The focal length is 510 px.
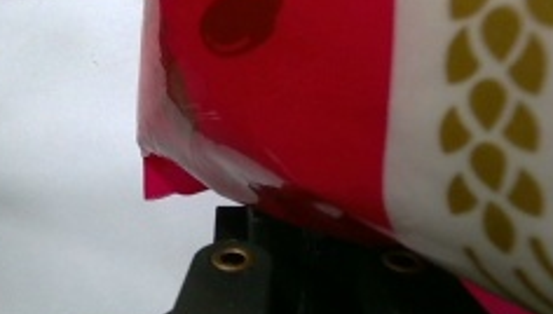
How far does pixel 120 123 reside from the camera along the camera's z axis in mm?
271

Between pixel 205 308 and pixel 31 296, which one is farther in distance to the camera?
pixel 31 296

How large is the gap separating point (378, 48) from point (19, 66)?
0.976ft

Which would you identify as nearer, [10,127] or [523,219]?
[523,219]

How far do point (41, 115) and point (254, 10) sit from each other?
9.53 inches

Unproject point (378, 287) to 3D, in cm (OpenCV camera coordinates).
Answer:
(1.4, 1.8, 7.5)

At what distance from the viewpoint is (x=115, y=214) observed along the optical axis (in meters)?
0.221

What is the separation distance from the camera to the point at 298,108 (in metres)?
0.064

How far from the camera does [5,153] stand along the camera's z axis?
0.244 metres

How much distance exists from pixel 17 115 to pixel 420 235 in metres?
0.259

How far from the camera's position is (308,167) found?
0.067 metres

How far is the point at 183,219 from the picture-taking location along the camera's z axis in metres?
0.220

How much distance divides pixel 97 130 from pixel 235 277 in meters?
0.214

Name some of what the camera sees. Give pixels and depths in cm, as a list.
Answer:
- bag (444, 57): 5.1 cm

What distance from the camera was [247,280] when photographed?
0.072 metres

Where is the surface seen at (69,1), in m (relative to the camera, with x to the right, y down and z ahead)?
(-0.154, -0.116, 0.362)

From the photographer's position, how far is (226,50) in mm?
66
